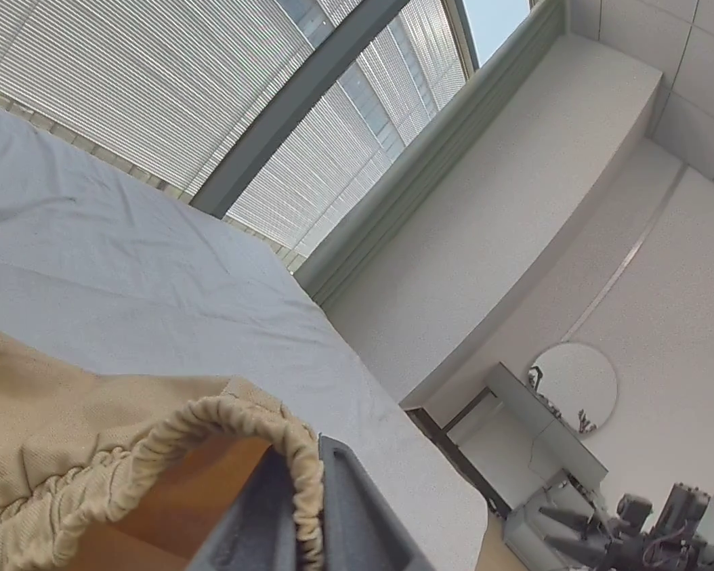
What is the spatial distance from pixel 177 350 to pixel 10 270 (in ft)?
0.968

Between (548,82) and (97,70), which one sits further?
(548,82)

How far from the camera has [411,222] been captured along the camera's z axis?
2.259m

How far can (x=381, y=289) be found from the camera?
2228 millimetres

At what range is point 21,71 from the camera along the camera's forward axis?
630 millimetres

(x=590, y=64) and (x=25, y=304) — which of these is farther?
(x=590, y=64)

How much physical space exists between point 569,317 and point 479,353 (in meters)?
0.722

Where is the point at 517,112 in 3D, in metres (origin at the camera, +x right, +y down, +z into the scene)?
(1.119, -1.138, 2.147)

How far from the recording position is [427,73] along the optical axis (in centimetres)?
179.7

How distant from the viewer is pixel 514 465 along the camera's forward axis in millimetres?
2347

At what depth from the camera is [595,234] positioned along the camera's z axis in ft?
8.106

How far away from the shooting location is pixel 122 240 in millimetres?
656

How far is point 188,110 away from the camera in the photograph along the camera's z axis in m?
1.139

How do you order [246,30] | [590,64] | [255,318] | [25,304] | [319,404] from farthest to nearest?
[590,64] → [246,30] → [255,318] → [319,404] → [25,304]

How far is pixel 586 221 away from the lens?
8.162 feet

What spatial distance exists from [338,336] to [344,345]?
0.055m

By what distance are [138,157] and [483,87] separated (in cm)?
190.5

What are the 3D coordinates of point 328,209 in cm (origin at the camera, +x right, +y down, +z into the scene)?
(-16.2, -44.0, 200.1)

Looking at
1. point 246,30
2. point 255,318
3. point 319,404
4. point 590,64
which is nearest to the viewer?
point 319,404

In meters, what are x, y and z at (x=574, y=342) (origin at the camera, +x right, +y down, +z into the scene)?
(1.606, 0.429, 2.416)

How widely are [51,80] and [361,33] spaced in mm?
1197

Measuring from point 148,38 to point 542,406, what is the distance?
2.673m
